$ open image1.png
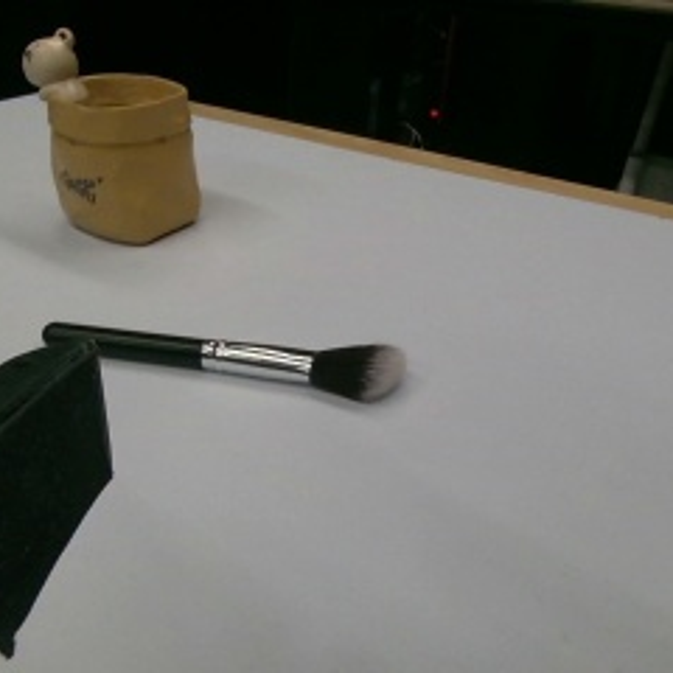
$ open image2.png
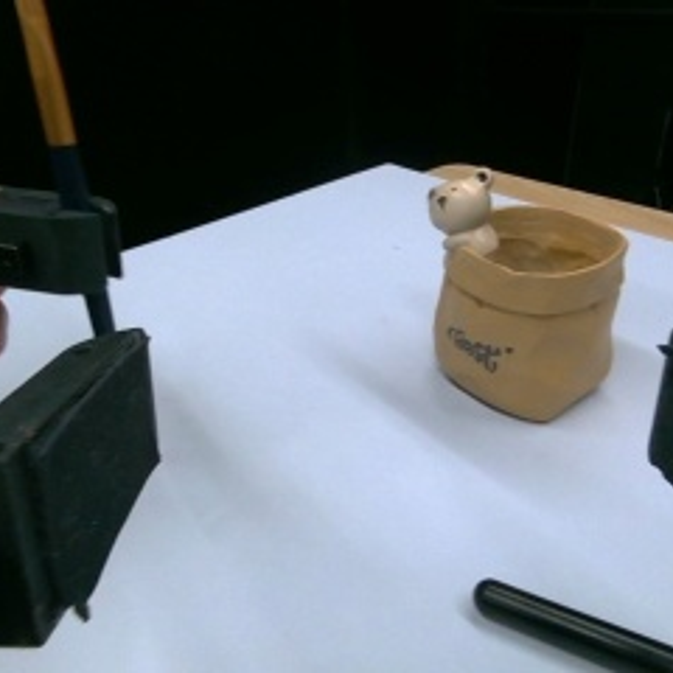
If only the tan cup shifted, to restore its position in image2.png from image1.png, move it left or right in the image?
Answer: Right
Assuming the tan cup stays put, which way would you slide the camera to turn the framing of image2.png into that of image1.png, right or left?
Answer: Right
